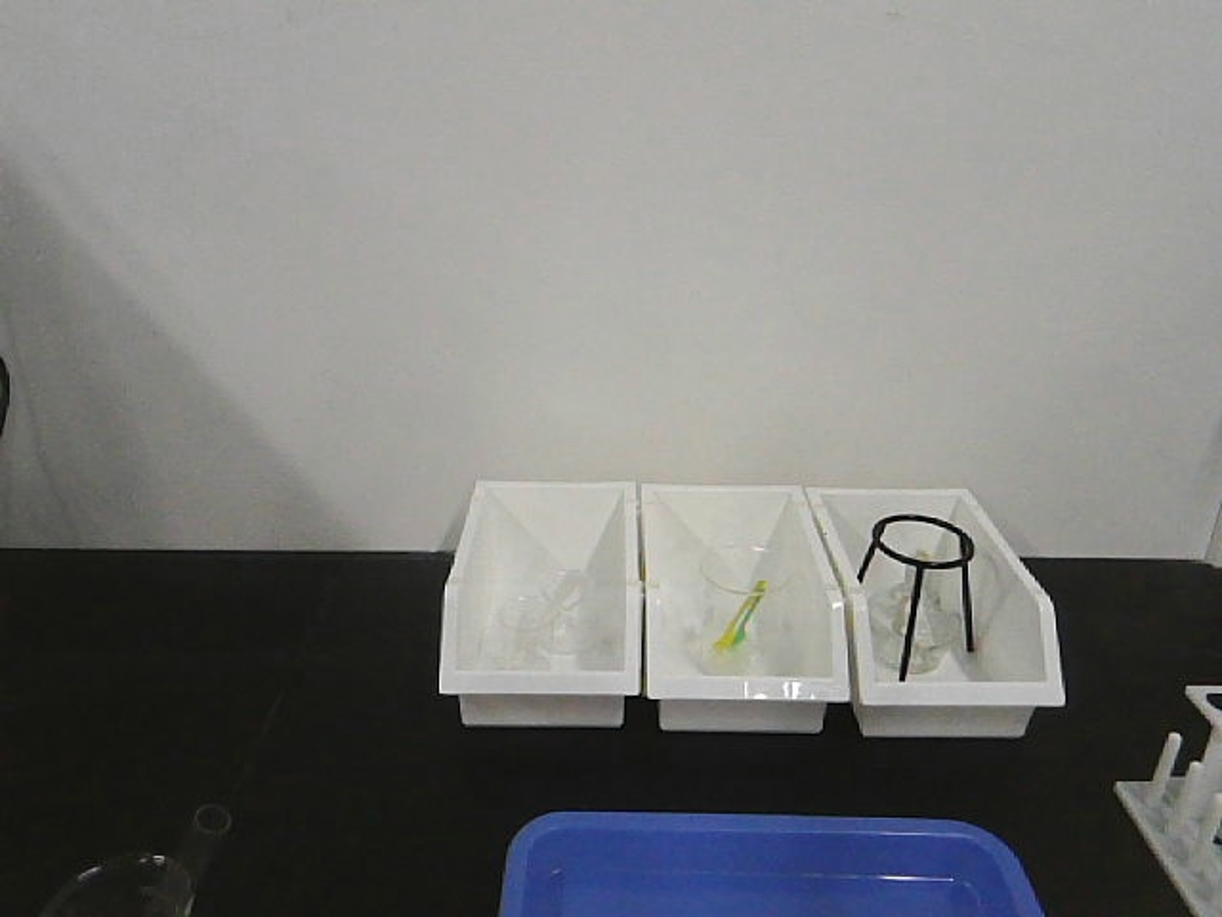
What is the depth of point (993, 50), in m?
0.798
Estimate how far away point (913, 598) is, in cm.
81.4
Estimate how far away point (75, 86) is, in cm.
81.4
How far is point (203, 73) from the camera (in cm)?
81.5
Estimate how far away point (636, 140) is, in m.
0.829
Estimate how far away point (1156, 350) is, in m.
0.901
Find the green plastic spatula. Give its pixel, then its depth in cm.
(737, 631), 83.3 cm
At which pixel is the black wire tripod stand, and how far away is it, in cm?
(875, 547), 89.4 cm
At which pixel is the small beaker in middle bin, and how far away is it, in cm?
(728, 574), 90.5 cm
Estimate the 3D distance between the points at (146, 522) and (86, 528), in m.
0.062
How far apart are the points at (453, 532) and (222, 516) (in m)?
0.246
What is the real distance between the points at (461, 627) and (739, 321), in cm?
39.0
